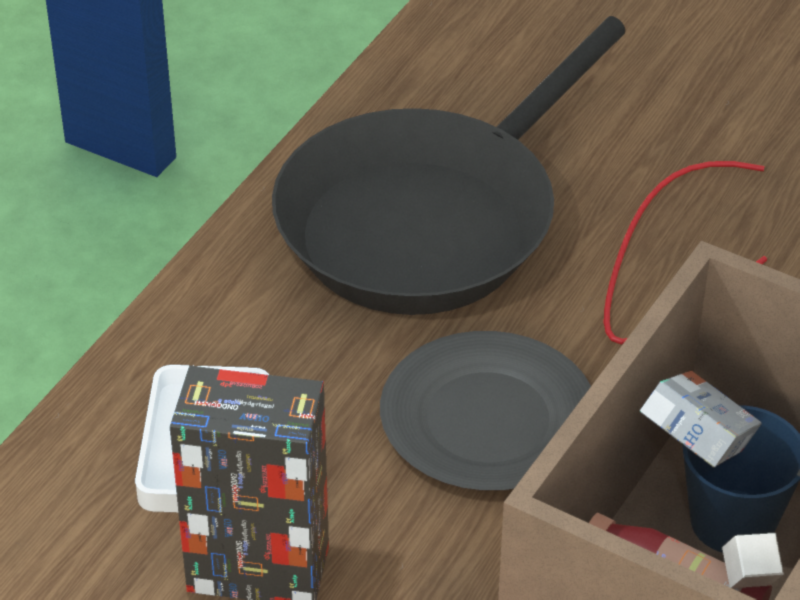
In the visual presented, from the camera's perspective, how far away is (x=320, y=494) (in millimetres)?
1540

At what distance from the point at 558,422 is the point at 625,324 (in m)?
0.133

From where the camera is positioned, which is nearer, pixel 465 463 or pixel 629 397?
pixel 629 397

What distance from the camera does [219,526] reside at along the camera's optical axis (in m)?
1.528

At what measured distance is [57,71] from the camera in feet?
10.615

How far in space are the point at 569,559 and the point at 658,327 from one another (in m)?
0.207

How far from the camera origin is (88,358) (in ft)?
5.773

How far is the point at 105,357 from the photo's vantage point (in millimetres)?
1760

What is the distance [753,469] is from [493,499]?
0.198 meters

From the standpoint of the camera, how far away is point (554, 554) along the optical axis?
4.705 feet

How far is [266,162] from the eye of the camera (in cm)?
193.6

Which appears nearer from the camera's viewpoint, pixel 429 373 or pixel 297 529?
pixel 297 529

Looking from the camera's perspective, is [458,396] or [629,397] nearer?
[629,397]

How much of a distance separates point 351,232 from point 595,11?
39.8cm

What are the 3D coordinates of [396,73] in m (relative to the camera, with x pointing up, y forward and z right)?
(0.213, 2.028, -0.003)

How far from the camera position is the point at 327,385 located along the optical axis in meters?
1.739

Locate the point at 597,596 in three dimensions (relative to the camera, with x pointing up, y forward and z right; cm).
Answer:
(-19.7, 143.7, 13.1)
